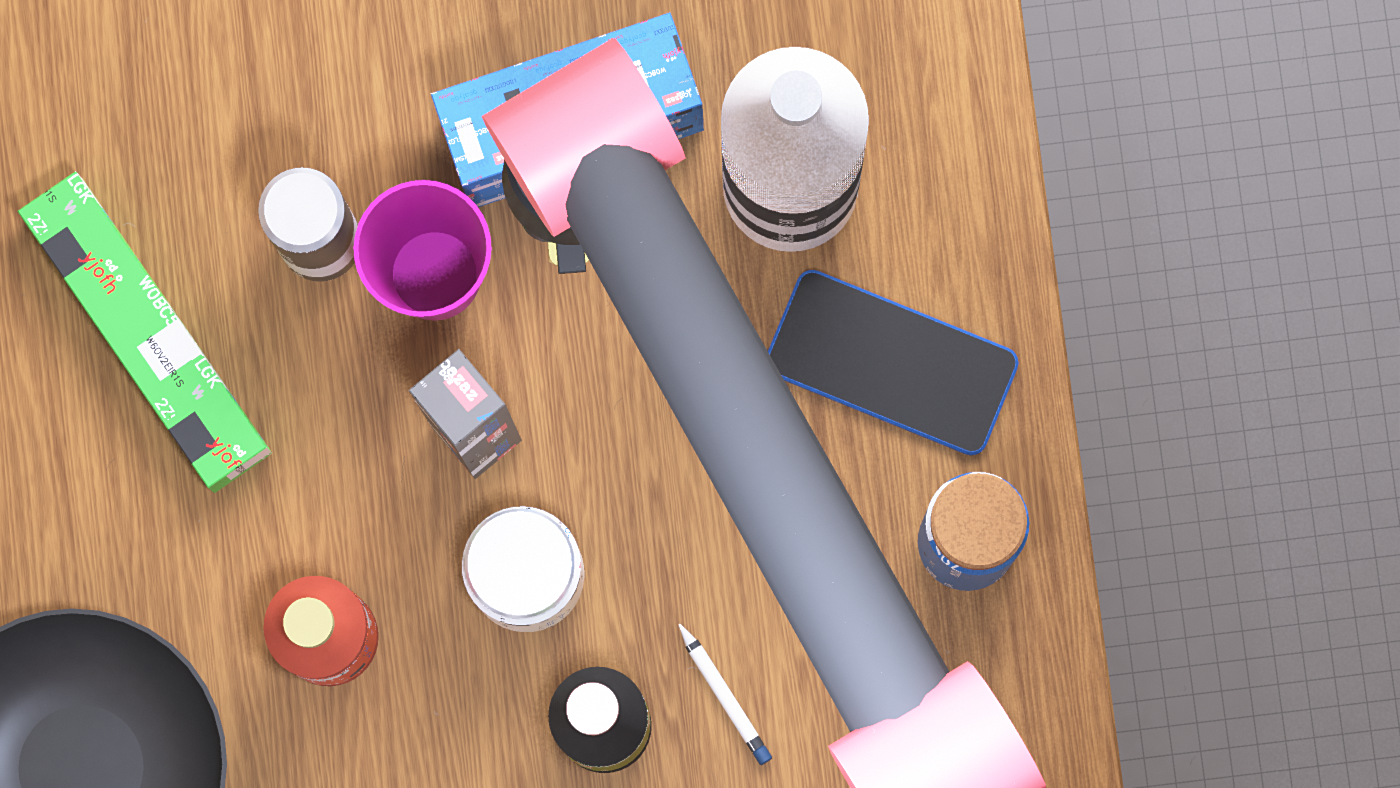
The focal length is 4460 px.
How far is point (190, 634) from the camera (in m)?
2.856
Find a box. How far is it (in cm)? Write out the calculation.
Location: (466, 413)
Edge pixels: (439, 436), (494, 391)
Span in the image = sqrt((494 - 439)^2 + (436 - 391)^2) = 71 px
Real span ≈ 4.2 cm
Depth = focal length * real span / span in the image = 4460 * 4.2 / 71 = 263.8 cm
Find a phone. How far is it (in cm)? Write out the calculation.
Location: (892, 362)
Edge pixels: (782, 318), (1001, 407)
Span in the image = sqrt((1001 - 782)^2 + (407 - 318)^2) = 236 px
Real span ≈ 15.1 cm
Depth = focal length * real span / span in the image = 4460 * 15.1 / 236 = 285.4 cm
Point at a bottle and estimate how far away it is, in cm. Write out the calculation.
Location: (793, 148)
Edge pixels: (722, 149), (864, 149)
Span in the image = 864 - 722 = 142 px
Real span ≈ 8.4 cm
Depth = focal length * real span / span in the image = 4460 * 8.4 / 142 = 263.8 cm
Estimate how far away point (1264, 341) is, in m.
3.548
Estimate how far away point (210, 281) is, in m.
2.883
